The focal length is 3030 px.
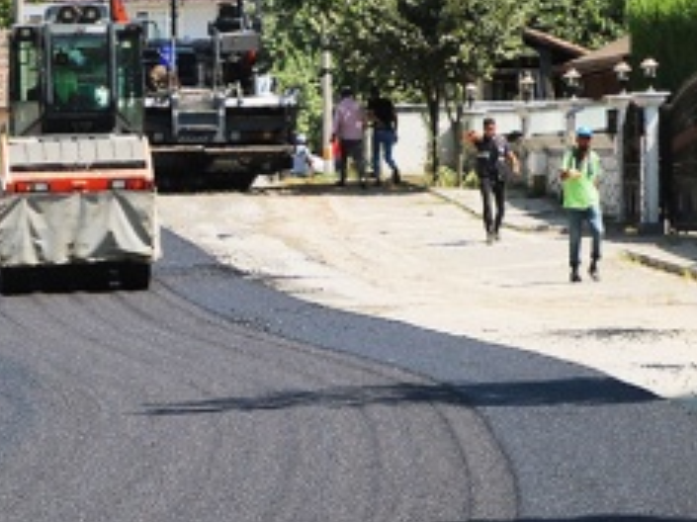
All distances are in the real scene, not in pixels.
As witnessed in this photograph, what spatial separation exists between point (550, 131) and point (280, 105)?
4804 millimetres

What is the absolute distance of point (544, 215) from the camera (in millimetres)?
48751

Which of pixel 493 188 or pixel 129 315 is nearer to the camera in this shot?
pixel 129 315

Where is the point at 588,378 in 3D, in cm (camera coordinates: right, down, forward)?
(189, 92, 2411)

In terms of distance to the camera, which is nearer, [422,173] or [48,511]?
[48,511]

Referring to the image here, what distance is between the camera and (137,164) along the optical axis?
117ft

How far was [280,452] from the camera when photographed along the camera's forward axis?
1929cm

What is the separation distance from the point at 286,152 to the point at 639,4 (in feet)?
44.3

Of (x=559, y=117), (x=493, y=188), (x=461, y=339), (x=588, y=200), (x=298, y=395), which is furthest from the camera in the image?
(x=559, y=117)

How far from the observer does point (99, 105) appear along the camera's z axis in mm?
40384

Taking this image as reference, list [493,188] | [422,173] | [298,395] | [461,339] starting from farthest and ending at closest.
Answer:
[422,173]
[493,188]
[461,339]
[298,395]

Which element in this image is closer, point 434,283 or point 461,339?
point 461,339

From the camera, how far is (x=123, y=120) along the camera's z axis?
1599 inches

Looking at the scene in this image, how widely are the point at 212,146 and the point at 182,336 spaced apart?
76.4ft

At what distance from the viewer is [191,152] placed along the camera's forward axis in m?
52.7

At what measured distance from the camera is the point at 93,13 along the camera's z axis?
41208 mm

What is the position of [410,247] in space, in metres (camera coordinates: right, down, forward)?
(0.87, -0.19, 42.70)

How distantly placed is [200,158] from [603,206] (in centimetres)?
875

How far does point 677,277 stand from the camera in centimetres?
3676

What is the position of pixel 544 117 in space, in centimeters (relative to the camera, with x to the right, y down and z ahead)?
(346, -255, 5408)

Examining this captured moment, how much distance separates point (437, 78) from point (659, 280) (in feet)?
69.8

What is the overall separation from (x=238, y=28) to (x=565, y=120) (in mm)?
6130

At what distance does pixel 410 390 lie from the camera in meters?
23.3
